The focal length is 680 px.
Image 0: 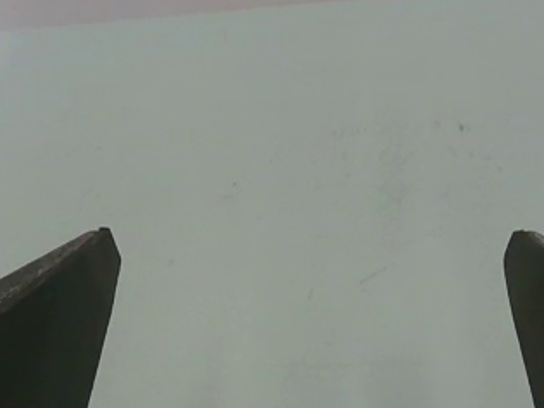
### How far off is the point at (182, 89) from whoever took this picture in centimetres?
68.9

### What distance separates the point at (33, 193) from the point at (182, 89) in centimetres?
17.6

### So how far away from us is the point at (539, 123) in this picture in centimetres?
56.7

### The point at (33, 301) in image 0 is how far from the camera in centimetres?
11.0

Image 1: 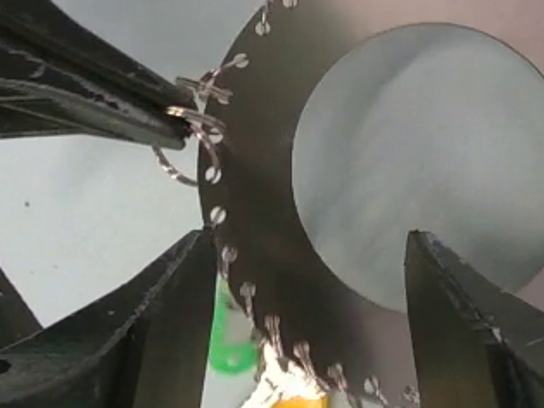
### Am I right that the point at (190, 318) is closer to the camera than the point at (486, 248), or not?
yes

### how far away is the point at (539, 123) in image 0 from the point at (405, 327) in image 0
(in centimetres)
23.3

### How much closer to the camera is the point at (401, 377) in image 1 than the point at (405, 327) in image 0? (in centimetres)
27.1

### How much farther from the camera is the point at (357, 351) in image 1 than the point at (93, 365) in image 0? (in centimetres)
5.1

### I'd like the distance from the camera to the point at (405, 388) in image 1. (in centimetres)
18.9

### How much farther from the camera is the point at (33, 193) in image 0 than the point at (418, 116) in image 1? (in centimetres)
39.0

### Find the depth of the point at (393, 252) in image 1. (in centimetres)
22.8

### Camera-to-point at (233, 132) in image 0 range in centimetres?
62.7

